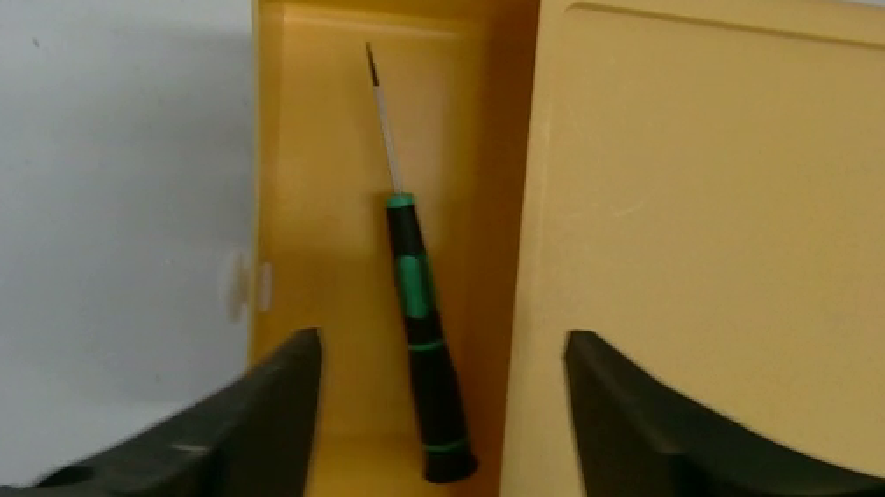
Please state where the black-and-green plastic handle is relative to the camera as three numbers (x, y, z) in centimeters, using axes x forward, y left, z up.

22.4, 0.1, -7.3

